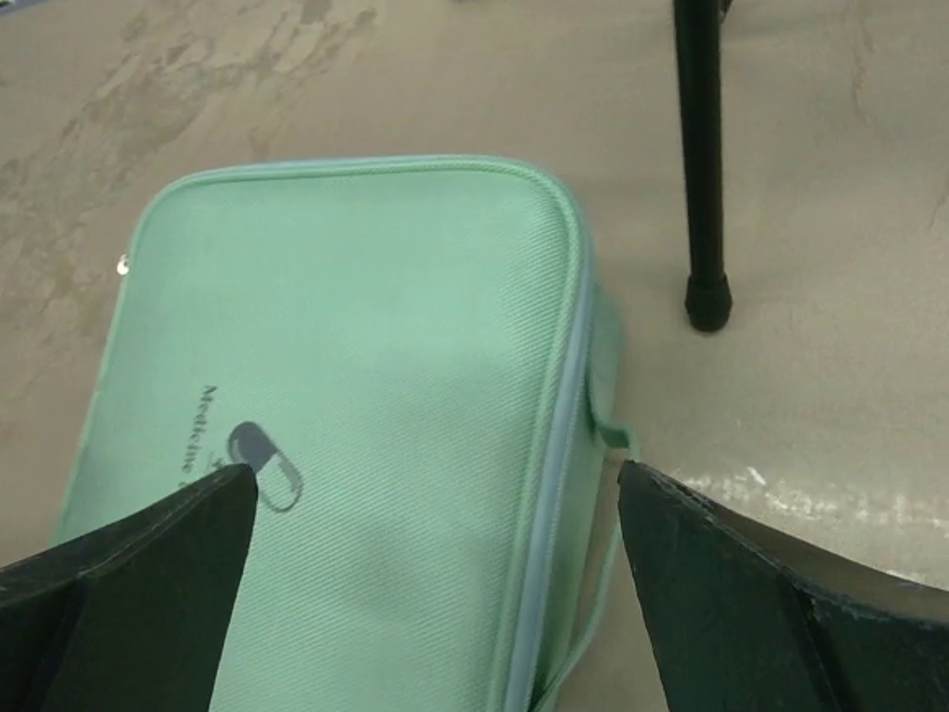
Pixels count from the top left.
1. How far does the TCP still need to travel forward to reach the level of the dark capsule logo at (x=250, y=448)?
0.056 m in the pointing direction.
